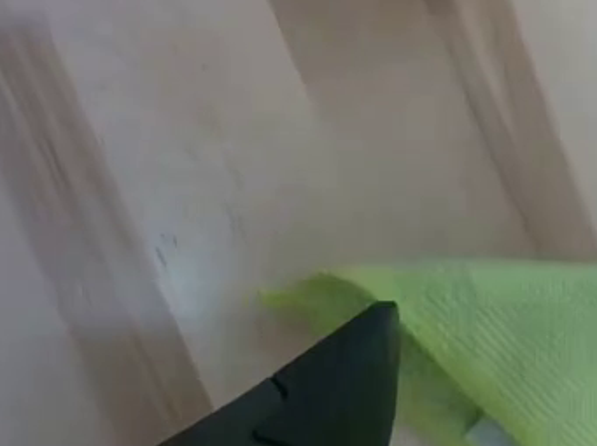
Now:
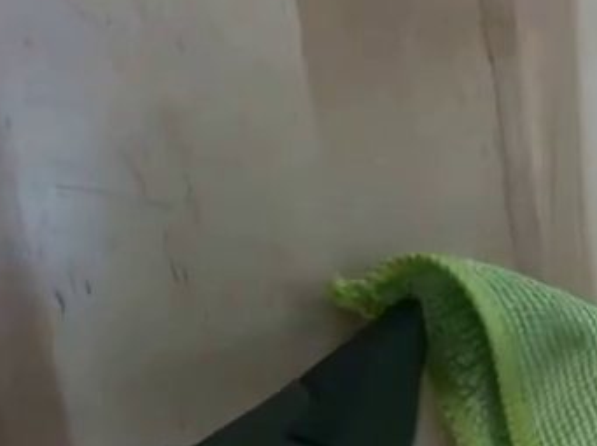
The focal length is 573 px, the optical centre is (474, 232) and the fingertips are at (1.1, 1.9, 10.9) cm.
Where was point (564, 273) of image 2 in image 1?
[553, 200]
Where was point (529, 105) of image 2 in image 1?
[478, 49]
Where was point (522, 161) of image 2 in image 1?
[482, 89]
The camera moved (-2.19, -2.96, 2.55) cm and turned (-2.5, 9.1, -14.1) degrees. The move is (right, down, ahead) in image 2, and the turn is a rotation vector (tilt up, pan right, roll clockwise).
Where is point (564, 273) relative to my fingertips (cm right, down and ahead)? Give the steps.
Match in image 1: (553, 200)
Lens distortion: small
Corrected for the turn = (553, 200) rotated by (2.5, -9.1, 14.1) degrees = (471, 184)
Shift in x = 471 - 564 = -93 px
Pixels from centre = 471 - 474 = -3 px
Depth = (focal length × move right - pixels from centre × move ahead) / shift = (573 × (-2.19) - (-3) × 2.55) / (-93) = (-1254.87 - (-7.65)) / (-93) = -1247.22 / (-93) = 13.4 cm
Right of the camera = (x - centre x) × depth / focal length = (564 - 474) × 13.4 / 573 = 2.1 cm
Down from the camera = (y - centre y) × depth / focal length = (273 - 232) × 13.4 / 573 = 1.0 cm
From the fingertips = (right, down, depth) - fingertips = (2.1, 1.0, 13.4) - (1.1, 1.9, 10.9) = (1.0, -0.9, 2.5) cm
Between the fingers? no
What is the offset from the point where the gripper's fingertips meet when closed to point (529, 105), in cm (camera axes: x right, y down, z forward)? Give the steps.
Match in image 1: (478, 49)
Lens distortion: small
Corrected for the turn = (478, 49) rotated by (2.5, -9.1, 14.1) degrees = (435, 16)
Shift in x = 435 - 529 = -94 px
Pixels from centre = 435 - 474 = -39 px
Depth = (focal length × move right - pixels from centre × move ahead) / shift = (573 × (-2.19) - (-39) × 2.55) / (-94) = (-1254.87 - (-99.45)) / (-94) = -1155.42 / (-94) = 12.3 cm
Right of the camera = (x - centre x) × depth / focal length = (529 - 474) × 12.3 / 573 = 1.2 cm
Down from the camera = (y - centre y) × depth / focal length = (105 - 232) × 12.3 / 573 = -2.7 cm
From the fingertips = (right, down, depth) - fingertips = (1.2, -2.7, 12.3) - (1.1, 1.9, 10.9) = (0.1, -4.6, 1.4) cm
Between the fingers? no
